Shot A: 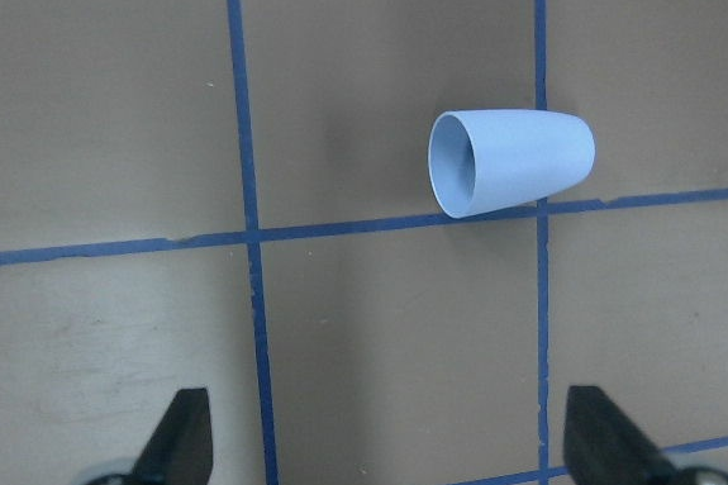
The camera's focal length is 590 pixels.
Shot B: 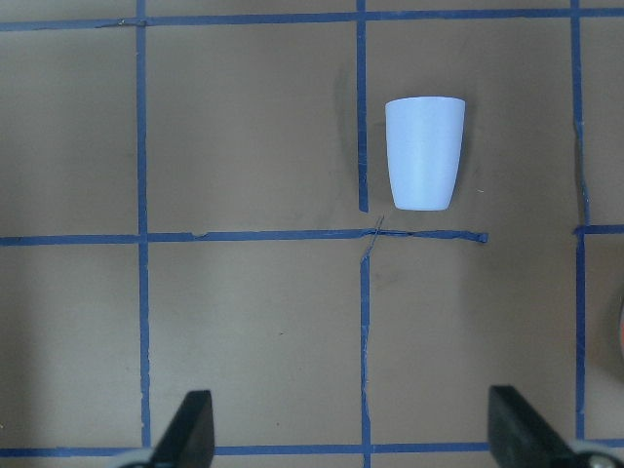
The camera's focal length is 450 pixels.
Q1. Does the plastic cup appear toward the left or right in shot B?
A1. right

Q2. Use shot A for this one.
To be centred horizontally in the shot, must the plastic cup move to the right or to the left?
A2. left

